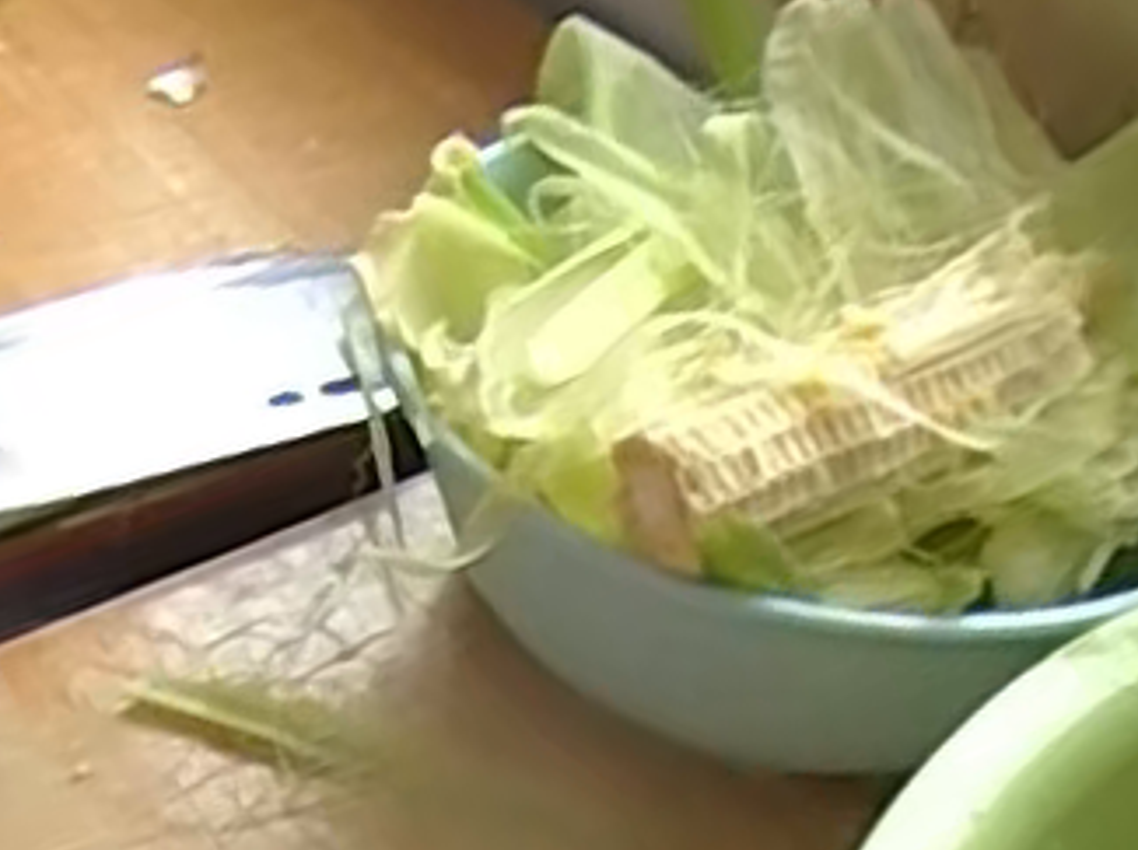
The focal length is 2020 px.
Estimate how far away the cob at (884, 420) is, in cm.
38.1
